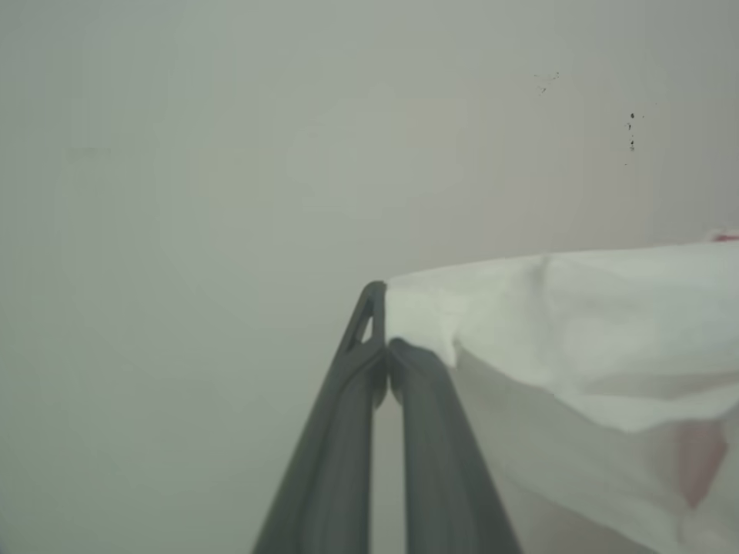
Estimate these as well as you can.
**Question:** The point at [467, 32] — depth in centimetres?
**Answer:** 36.6

**Question:** How far is the point at [204, 150] located from the point at [353, 96] in centimetres?
**Answer:** 15.5

**Question:** What depth would a depth sensor at the camera report for the point at [1, 56] in centimetres?
**Answer:** 36.4

**Question:** Tell me how far into the scene the point at [352, 90] sits, measured from the camera. [centimetres]
**Answer:** 37.1

**Question:** The point at [353, 96] — depth in centimetres?
**Answer:** 37.2

**Question:** Kindly provide the distance between the point at [359, 98] and the point at [1, 56]. [centimetres]
**Answer:** 34.5

**Question:** Say whether the point at [359, 98] is located less than 20 centimetres from the camera that shot this. True or false?
**Answer:** false

